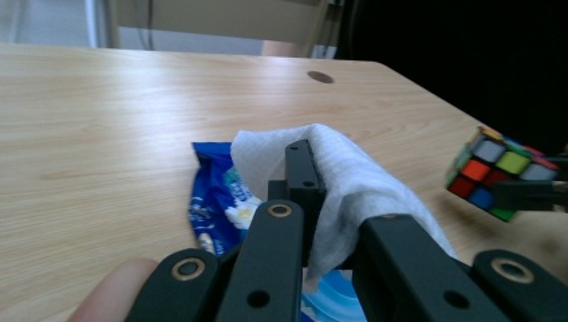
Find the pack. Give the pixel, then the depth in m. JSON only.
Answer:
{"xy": [215, 201], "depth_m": 0.192}

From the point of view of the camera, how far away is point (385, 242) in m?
0.061

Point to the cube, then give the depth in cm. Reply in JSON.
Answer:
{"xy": [500, 173], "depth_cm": 24.9}

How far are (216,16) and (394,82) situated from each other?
1.174 metres

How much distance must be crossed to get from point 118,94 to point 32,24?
2.339 m

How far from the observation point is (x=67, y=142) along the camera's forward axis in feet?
0.747

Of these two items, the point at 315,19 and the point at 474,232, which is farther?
the point at 315,19

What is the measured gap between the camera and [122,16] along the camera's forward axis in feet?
4.158

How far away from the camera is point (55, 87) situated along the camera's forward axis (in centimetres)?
28.0

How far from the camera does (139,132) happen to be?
260 mm

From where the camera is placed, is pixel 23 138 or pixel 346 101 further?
pixel 346 101

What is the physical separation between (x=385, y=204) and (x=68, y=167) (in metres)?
0.227

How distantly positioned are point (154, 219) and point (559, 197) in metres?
0.300

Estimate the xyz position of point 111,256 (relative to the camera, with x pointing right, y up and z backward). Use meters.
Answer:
(-0.099, -0.056, -0.167)

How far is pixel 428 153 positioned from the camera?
0.376 meters

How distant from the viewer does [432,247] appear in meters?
0.059

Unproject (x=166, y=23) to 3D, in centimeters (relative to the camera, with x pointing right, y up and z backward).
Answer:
(-54.4, 64.3, -135.6)

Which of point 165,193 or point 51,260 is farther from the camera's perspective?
point 165,193

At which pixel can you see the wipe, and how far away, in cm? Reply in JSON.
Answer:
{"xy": [348, 181], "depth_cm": 8.1}

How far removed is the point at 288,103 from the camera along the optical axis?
0.383 meters
